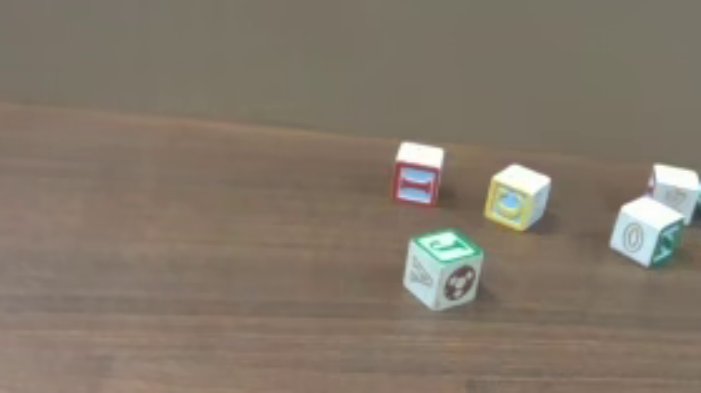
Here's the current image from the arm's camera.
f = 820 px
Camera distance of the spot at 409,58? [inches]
23.8 in
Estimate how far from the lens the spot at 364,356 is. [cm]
39.1 cm
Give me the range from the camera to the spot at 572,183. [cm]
58.6 cm
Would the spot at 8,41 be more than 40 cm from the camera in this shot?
yes
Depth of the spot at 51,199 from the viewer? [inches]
19.5 in
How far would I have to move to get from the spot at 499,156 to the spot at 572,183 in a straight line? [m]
0.062 m
